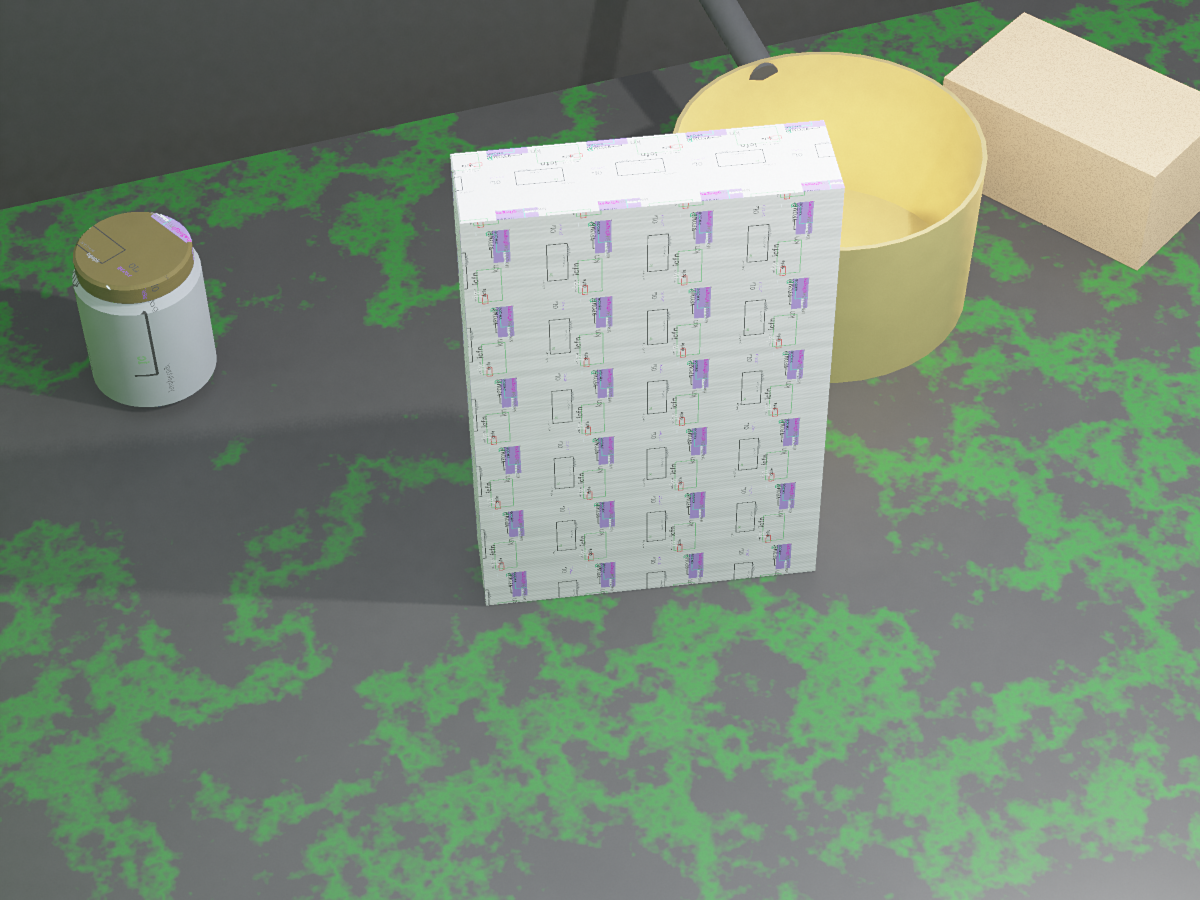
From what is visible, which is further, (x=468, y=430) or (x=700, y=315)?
(x=468, y=430)

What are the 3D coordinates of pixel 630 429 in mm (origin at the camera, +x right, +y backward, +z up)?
(17, -1358, 11)

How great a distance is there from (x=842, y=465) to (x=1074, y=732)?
0.783ft

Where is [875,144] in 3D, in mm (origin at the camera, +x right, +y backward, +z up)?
(187, -1669, 207)

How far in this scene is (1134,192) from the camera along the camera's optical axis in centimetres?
160.9

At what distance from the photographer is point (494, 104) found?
5.845 ft

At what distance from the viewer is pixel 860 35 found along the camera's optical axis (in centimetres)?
183.4

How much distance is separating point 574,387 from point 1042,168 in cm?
47.4

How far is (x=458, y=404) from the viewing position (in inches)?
61.68

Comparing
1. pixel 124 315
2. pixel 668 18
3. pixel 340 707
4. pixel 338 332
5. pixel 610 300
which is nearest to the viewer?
pixel 610 300

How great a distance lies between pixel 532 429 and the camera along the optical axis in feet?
4.422

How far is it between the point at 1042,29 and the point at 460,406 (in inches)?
19.42

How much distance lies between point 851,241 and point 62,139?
56.3cm

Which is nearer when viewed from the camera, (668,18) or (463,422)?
(463,422)

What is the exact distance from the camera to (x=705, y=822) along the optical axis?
1339 mm

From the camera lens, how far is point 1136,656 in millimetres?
1416

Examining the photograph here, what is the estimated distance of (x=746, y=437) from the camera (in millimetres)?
1374
